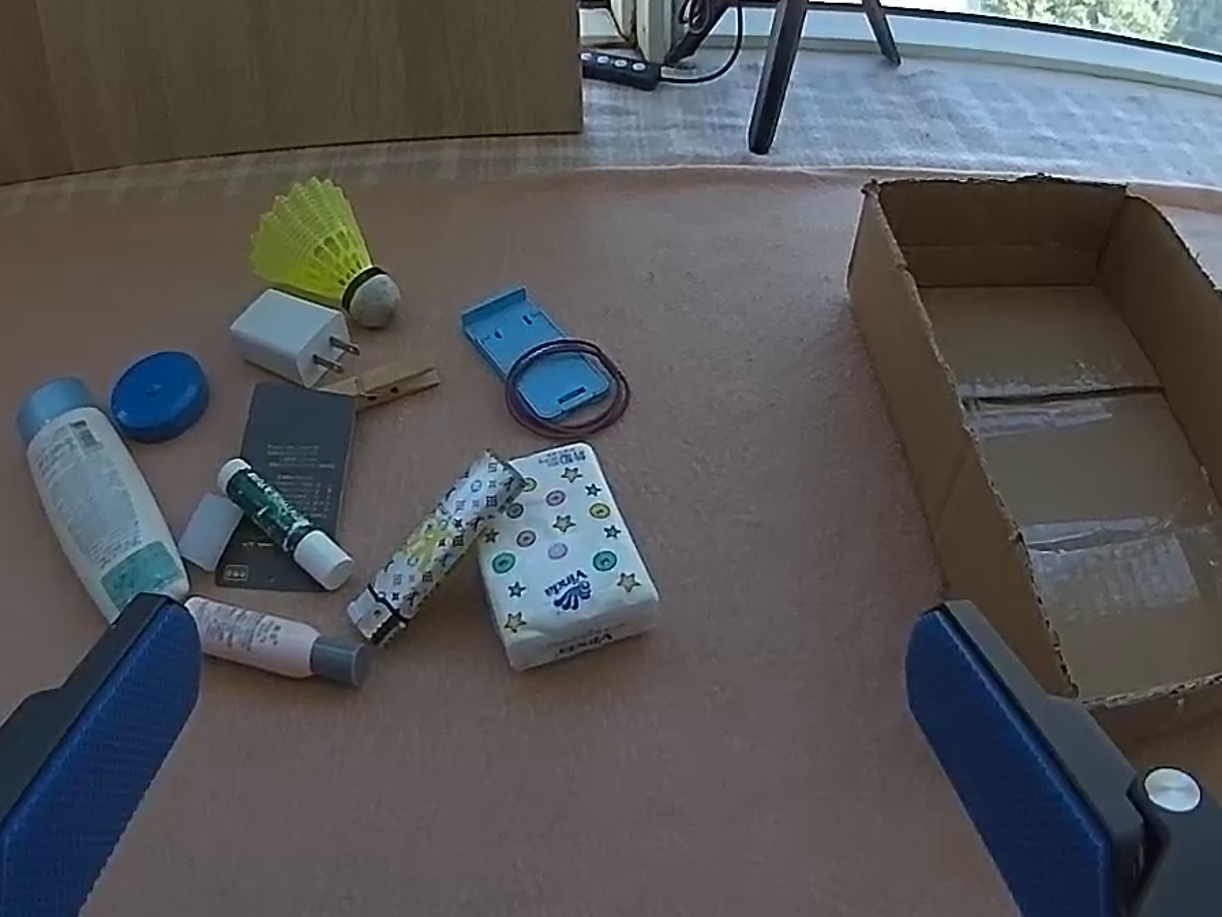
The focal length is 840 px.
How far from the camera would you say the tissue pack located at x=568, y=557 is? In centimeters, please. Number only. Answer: 28.2
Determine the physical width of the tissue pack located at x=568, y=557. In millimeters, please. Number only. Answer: 55
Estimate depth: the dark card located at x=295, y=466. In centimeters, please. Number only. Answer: 34.2
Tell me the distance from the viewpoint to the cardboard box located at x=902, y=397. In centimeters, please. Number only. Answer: 33.1
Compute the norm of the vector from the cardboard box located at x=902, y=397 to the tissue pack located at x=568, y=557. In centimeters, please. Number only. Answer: 15.8
